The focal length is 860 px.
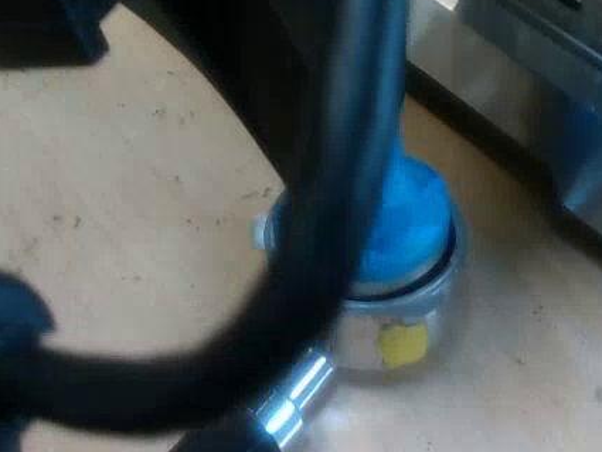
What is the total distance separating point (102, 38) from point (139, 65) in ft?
0.642

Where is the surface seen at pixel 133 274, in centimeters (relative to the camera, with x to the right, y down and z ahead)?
(-5.4, 1.6, 28.3)

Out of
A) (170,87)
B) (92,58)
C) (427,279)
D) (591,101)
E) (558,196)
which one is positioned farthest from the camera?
(170,87)

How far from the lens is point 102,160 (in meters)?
0.312

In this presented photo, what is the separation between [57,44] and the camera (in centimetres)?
13.7

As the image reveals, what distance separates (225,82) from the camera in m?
0.194

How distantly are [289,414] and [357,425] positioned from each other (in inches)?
0.94

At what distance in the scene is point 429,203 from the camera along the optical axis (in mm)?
228

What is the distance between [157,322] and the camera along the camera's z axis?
0.893ft

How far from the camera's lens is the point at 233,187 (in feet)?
0.998

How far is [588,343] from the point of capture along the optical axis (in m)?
0.267

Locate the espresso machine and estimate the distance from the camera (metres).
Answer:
(597,64), 0.266 metres

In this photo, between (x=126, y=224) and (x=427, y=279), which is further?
(x=126, y=224)

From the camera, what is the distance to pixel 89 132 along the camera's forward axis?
0.320 m

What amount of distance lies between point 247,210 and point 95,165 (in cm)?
5.8

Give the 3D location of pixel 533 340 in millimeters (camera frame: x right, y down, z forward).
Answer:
(73, 36, 268)

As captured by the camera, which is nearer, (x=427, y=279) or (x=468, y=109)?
(x=427, y=279)
